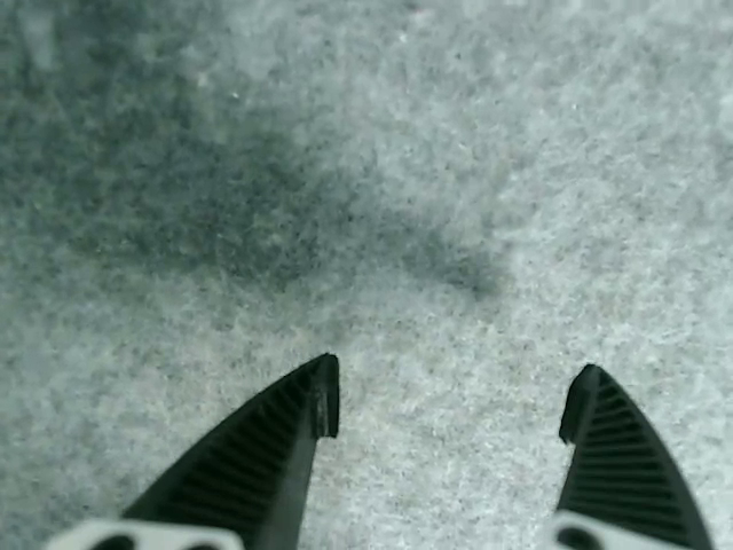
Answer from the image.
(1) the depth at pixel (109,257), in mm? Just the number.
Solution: 140
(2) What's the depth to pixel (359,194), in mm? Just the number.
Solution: 137
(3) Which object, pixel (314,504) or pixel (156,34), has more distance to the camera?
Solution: pixel (314,504)
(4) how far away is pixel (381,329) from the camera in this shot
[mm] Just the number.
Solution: 145
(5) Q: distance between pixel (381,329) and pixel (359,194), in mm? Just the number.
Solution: 38
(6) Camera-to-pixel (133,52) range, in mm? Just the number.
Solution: 130
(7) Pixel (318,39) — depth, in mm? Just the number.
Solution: 130
